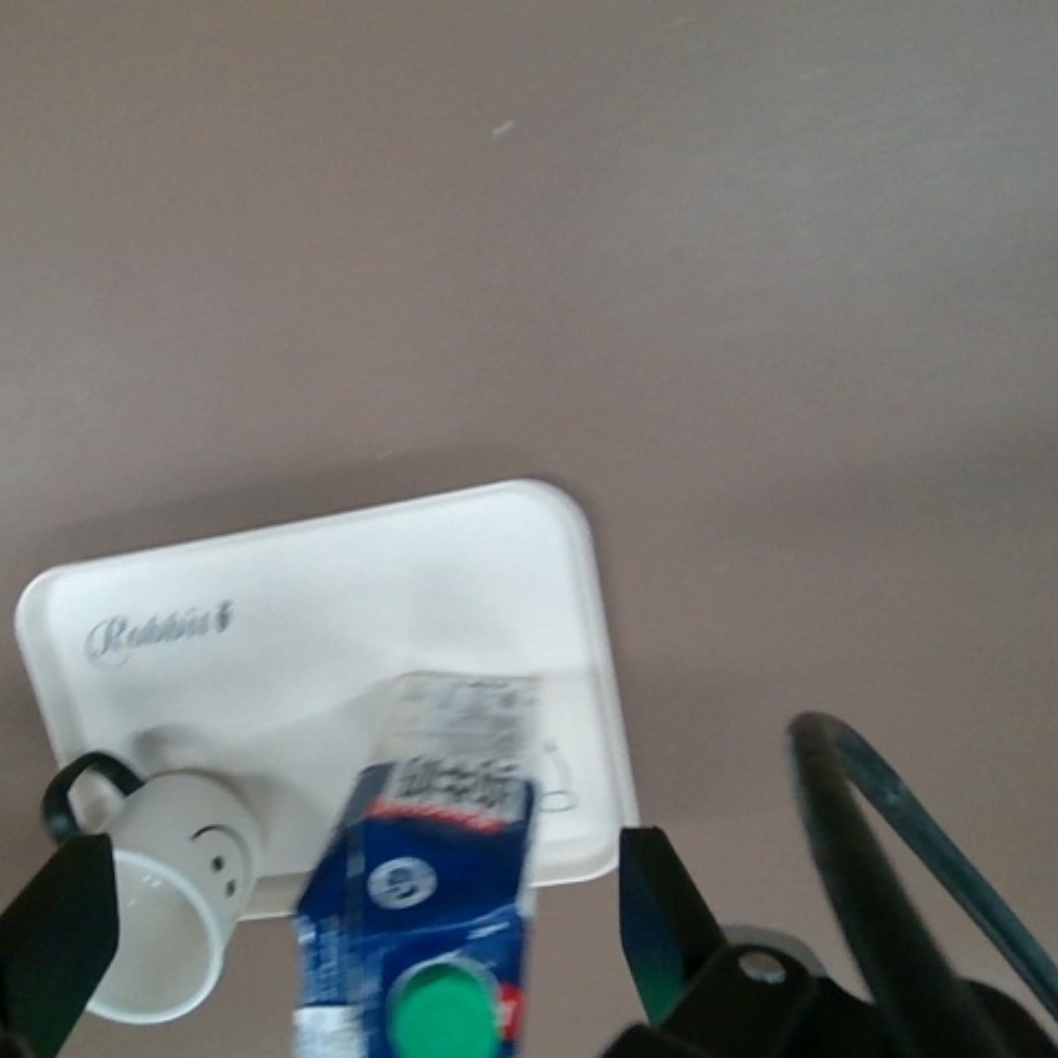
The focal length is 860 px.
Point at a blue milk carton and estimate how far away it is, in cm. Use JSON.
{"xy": [415, 909], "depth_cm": 27.0}
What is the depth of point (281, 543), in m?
0.442
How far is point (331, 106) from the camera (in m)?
0.390
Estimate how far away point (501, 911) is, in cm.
26.8
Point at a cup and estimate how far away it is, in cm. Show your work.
Position in the image: (186, 838)
Opposite edges: (140, 777), (193, 1009)
Size in pixels = √((193 − 140)² + (1009 − 777)²) = 238 px
Physical size ≈ 12.3 cm
Depth = focal length × physical size ÷ size in pixels = 860 × 12.3 ÷ 238 = 44.4 cm
